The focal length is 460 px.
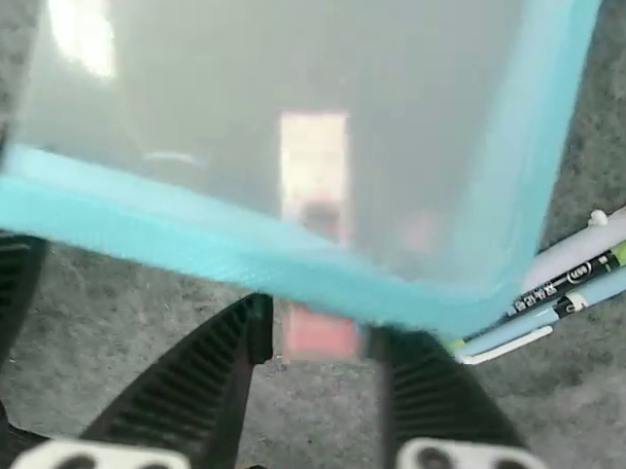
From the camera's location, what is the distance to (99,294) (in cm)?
23.3

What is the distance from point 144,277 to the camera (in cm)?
22.9

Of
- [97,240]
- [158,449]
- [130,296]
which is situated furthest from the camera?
[130,296]

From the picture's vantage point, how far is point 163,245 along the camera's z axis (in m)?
0.113

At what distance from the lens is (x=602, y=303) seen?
0.770 ft

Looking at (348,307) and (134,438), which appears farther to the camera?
(348,307)

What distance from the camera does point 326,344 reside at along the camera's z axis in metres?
0.119

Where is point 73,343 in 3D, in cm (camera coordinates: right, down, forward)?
(-12.5, 5.7, 24.5)

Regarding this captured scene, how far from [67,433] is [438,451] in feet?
0.869

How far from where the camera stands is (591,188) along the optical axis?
8.44 inches

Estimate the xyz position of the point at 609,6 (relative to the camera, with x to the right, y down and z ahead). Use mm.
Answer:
(119, -92, 185)

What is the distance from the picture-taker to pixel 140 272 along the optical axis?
22.8 centimetres

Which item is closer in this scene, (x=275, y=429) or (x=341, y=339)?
(x=341, y=339)

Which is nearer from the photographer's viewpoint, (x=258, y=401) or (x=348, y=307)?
(x=348, y=307)

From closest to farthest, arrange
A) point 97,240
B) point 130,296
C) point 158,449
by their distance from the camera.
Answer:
point 158,449
point 97,240
point 130,296

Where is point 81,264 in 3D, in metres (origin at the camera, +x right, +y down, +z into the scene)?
(-0.112, 0.015, 0.227)

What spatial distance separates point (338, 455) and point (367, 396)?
0.146ft

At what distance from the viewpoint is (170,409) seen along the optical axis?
84 millimetres

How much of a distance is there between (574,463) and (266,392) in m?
0.186

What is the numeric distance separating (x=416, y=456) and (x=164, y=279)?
0.180m

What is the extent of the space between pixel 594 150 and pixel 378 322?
0.154 meters

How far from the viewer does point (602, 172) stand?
0.211 m

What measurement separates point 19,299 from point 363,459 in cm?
22.0
